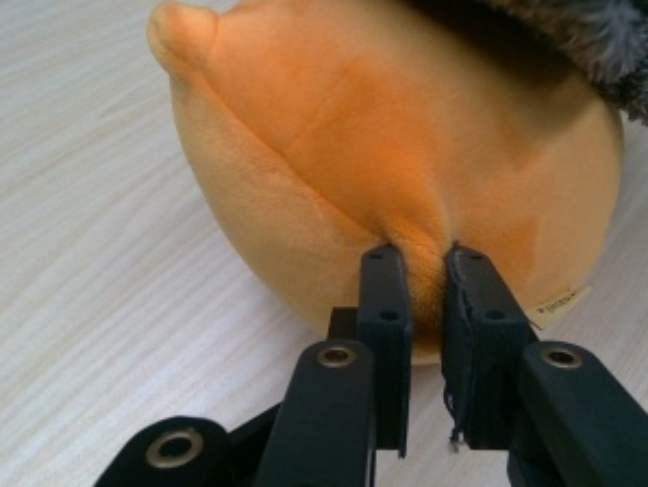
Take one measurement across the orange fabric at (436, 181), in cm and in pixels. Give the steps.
Real size ≈ 11.0 cm
Edges: (198, 181), (618, 181)
Size in the image = 618 − 198 = 420 px
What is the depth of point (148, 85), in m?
0.265
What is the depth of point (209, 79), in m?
0.099
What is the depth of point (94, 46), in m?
0.285
